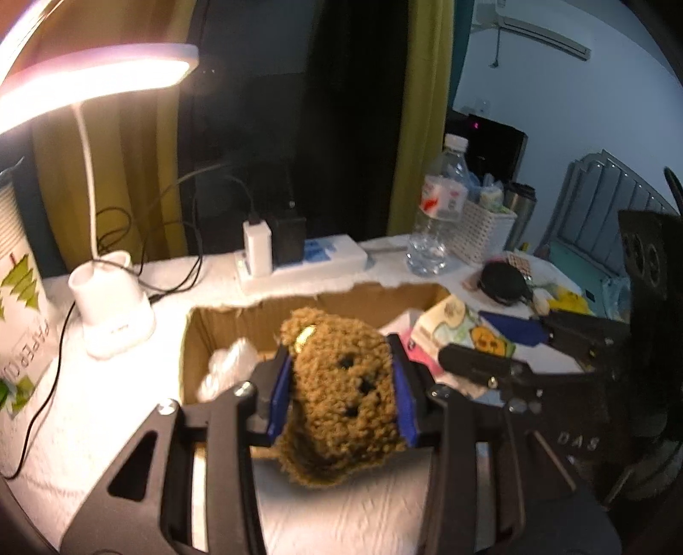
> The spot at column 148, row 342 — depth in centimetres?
23.1
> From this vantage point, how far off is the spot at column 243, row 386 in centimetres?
7.9
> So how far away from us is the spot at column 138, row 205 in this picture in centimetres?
36.8
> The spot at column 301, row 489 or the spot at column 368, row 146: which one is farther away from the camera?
spot at column 368, row 146
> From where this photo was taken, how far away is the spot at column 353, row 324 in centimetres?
11.3
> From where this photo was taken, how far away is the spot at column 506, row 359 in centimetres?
11.1
